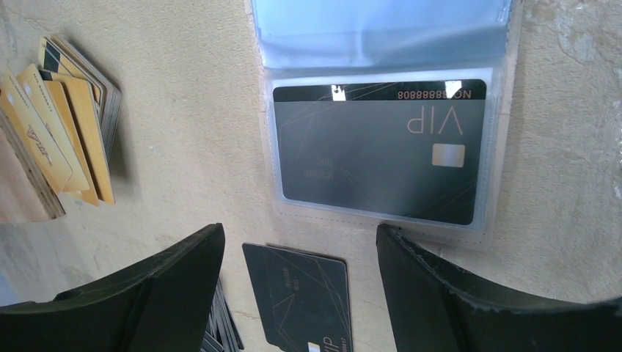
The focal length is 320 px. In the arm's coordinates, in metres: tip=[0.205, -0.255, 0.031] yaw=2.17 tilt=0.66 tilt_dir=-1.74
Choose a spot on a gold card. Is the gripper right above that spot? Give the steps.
Gold card: at (26, 121)
Where the gripper would land: (320, 211)
Error right in the picture ~ -0.228 m
Error up in the picture ~ 0.028 m
Picture right, in the arm's axes = (cos(yaw), sin(yaw)) = (cos(2.17), sin(2.17)) = (-0.564, 0.826)
Picture up, in the arm's axes = (-sin(yaw), cos(yaw)) = (-0.826, -0.564)
Move = error right * picture right + error up * picture up = -0.228 * (-0.564, 0.826) + 0.028 * (-0.826, -0.564) = (0.105, -0.204) m
Goal = tip + move = (0.205, -0.255) + (0.105, -0.204) = (0.310, -0.459) m
Length of the move = sqrt(0.105**2 + (-0.204)**2) = 0.229 m
Lined up (within 0.02 m)? 0.229 >= 0.02, so no
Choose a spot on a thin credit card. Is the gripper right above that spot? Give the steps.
Thin credit card: at (378, 141)
Where the gripper would land: (320, 211)
Error right in the picture ~ 0.031 m
Error up in the picture ~ 0.044 m
Picture right, in the arm's axes = (cos(yaw), sin(yaw)) = (cos(2.17), sin(2.17)) = (-0.564, 0.826)
Picture up, in the arm's axes = (-sin(yaw), cos(yaw)) = (-0.826, -0.564)
Move = error right * picture right + error up * picture up = 0.031 * (-0.564, 0.826) + 0.044 * (-0.826, -0.564) = (-0.054, 0.001) m
Goal = tip + move = (0.205, -0.255) + (-0.054, 0.001) = (0.151, -0.254) m
Length of the move = sqrt((-0.054)**2 + 0.001**2) = 0.054 m
Lined up (within 0.02 m)? 0.054 >= 0.02, so no
